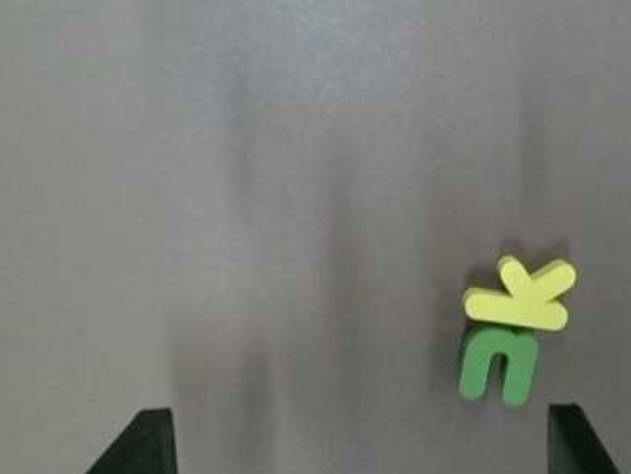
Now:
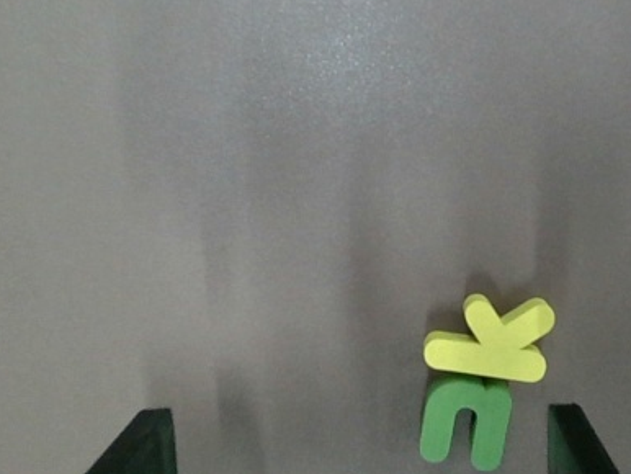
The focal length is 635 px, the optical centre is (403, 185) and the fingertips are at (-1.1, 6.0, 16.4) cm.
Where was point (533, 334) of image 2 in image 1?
[557, 289]
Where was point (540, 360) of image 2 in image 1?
[562, 311]
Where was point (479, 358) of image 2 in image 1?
[511, 310]
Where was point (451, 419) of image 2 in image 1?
[487, 362]
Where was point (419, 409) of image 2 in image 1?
[458, 354]
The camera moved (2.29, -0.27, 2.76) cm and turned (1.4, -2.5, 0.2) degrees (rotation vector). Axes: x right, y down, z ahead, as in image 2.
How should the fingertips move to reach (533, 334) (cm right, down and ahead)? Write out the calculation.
Match in image 1: (557, 289)
Lens distortion: small
With the camera's turn undone = (557, 289) rotated by (-1.4, 2.5, -0.2) degrees = (588, 306)
Disparity in x = 588 - 533 = 55 px
Pixels from centre = 588 - 403 = 185 px
Depth = (focal length * move right - pixels from centre * move ahead) / disparity = (635 * 2.29 - 185 * 2.76) / 55 = (1454.15 - 510.6) / 55 = 943.55 / 55 = 17.2 cm
Right of the camera = (x - centre x) * depth / focal length = (533 - 403) * 17.2 / 635 = 3.5 cm
Down from the camera = (y - centre y) * depth / focal length = (334 - 185) * 17.2 / 635 = 4.0 cm
Offset = (right, down, depth) - fingertips = (3.5, 4.0, 17.2) - (-1.1, 6.0, 16.4) = (4.6, -2.0, 0.8) cm
Between the fingers? no
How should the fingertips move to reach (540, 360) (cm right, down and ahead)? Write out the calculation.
Match in image 1: (562, 311)
Lens distortion: small
With the camera's turn undone = (562, 311) rotated by (-1.4, 2.5, -0.2) degrees = (593, 328)
Disparity in x = 593 - 540 = 53 px
Pixels from centre = 593 - 403 = 190 px
Depth = (focal length * move right - pixels from centre * move ahead) / disparity = (635 * 2.29 - 190 * 2.76) / 53 = (1454.15 - 524.4) / 53 = 929.75 / 53 = 17.5 cm
Right of the camera = (x - centre x) * depth / focal length = (540 - 403) * 17.5 / 635 = 3.8 cm
Down from the camera = (y - centre y) * depth / focal length = (360 - 185) * 17.5 / 635 = 4.8 cm
Offset = (right, down, depth) - fingertips = (3.8, 4.8, 17.5) - (-1.1, 6.0, 16.4) = (4.9, -1.2, 1.1) cm
Between the fingers? maybe
